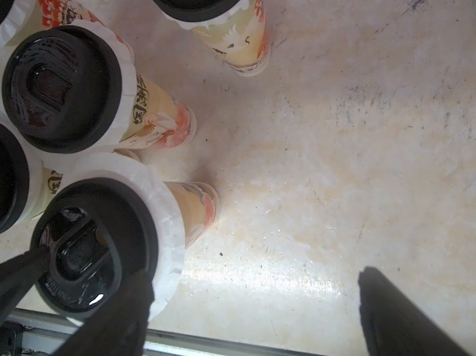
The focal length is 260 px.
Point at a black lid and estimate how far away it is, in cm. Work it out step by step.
Position in the image: (61, 83)
Edge pixels: (2, 89), (121, 89)
Size in the image = 121 - 2 = 119 px
Physical size ~ 8.4 cm
Depth = focal length * physical size / size in the image = 260 * 8.4 / 119 = 18.4 cm
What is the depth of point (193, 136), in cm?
35.7
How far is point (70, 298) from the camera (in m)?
0.162
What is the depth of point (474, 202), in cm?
29.2
